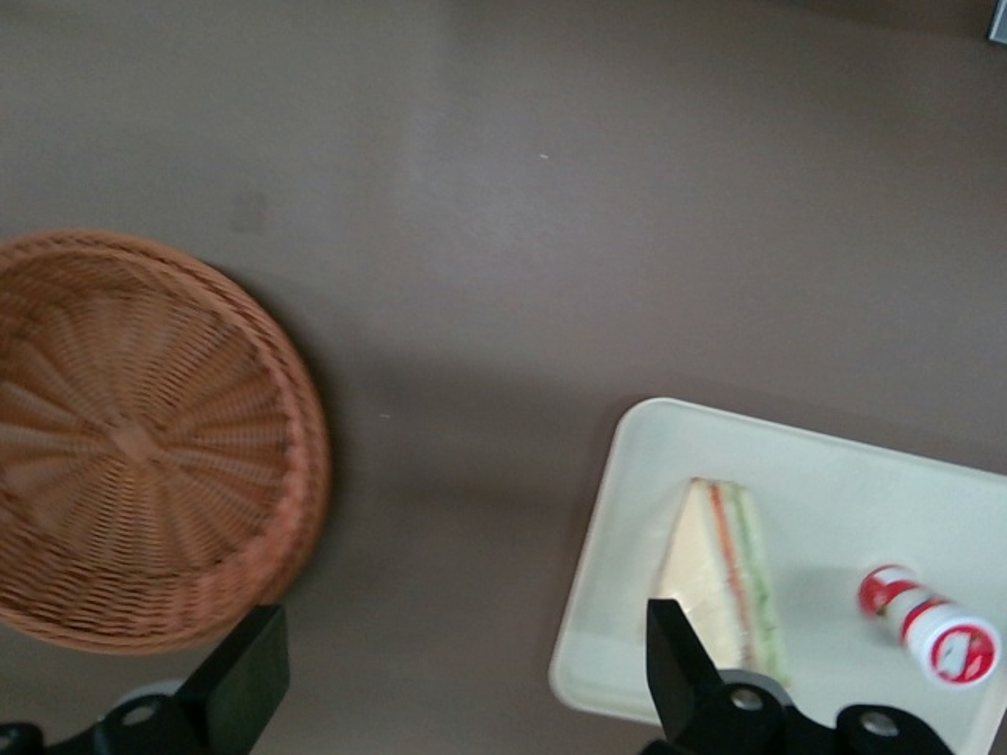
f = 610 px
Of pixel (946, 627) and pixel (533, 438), pixel (946, 627) is higher.
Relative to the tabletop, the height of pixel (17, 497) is 1.6 centimetres.
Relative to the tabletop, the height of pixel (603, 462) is 0.0 centimetres.
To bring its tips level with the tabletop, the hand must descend 30.3 centimetres.
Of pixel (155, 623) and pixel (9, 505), pixel (155, 623) is higher.
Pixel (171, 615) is 4.0 centimetres above the tabletop.
